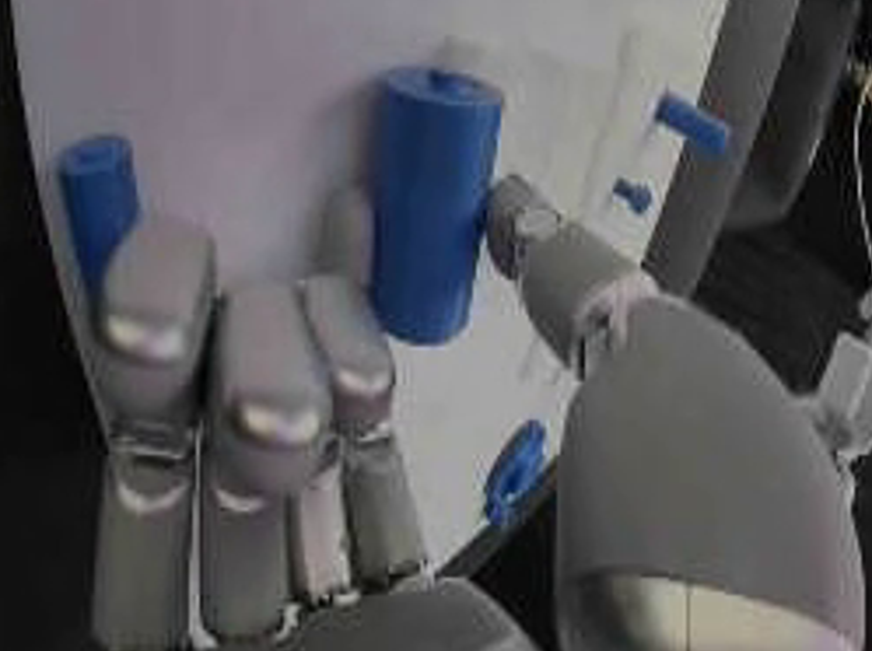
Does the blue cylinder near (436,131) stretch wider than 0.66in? Yes
